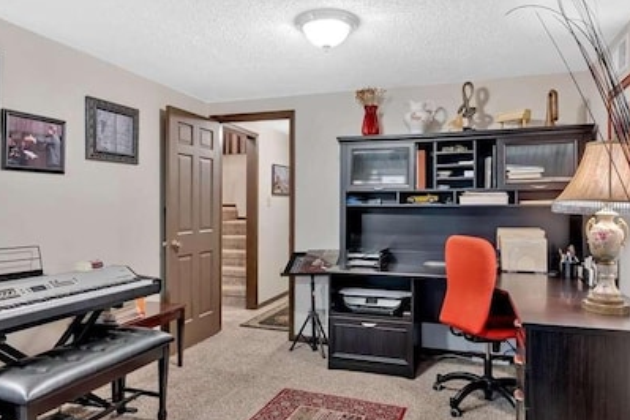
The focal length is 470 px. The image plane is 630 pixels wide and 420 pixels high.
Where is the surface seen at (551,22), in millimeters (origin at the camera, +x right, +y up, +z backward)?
(1367, 1080, -2756)

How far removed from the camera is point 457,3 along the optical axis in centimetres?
252

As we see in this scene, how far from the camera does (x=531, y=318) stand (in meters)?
2.12

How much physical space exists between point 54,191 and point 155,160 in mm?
1073

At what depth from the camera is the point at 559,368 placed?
78.5 inches

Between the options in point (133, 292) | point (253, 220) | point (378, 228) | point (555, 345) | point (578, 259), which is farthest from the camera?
point (253, 220)

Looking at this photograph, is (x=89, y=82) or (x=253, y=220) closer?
(x=89, y=82)

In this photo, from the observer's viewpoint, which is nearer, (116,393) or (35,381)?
(35,381)

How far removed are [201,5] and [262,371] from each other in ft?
8.44

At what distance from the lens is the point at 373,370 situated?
3.58 meters

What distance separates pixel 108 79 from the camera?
11.5 feet

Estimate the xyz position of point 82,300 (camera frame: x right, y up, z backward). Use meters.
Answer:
(-1.26, -0.49, -2.53)

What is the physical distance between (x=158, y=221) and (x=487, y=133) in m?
2.78

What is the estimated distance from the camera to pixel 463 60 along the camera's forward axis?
3.45 m

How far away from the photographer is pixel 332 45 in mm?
2750

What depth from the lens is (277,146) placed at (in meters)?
6.46

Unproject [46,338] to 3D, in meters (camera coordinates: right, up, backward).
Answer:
(-1.71, -0.82, -2.97)

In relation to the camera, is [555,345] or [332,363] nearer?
[555,345]

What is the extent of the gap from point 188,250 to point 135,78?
152 cm

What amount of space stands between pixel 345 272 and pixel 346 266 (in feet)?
0.42

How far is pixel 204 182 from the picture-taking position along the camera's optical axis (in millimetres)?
4504

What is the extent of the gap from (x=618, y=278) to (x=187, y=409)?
9.05 ft

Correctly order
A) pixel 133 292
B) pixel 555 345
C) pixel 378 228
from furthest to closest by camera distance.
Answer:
pixel 378 228 > pixel 133 292 > pixel 555 345
